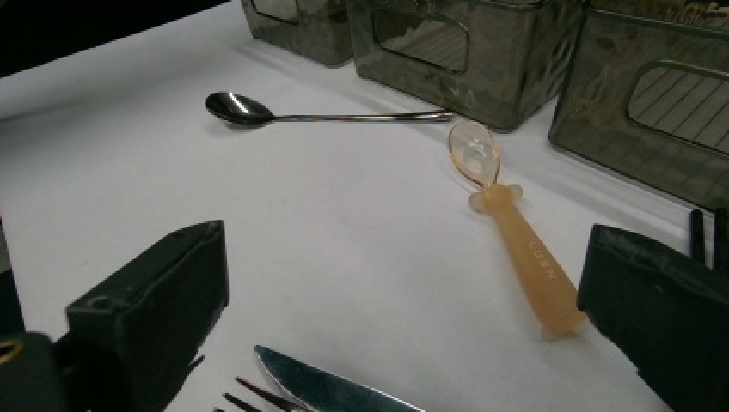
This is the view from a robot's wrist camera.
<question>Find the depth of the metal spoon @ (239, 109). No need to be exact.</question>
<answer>About 28 cm</answer>
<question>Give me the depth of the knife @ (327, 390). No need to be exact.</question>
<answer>About 14 cm</answer>
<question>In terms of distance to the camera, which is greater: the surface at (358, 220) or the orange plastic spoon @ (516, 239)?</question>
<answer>The surface at (358, 220)</answer>
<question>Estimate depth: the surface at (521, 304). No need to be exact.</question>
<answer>About 16 cm</answer>
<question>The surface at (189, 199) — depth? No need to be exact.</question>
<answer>About 23 cm</answer>
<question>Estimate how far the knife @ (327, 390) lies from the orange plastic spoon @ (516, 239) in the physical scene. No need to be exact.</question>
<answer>About 10 cm</answer>
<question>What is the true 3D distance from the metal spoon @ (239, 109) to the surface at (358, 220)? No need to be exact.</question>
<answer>About 15 cm</answer>
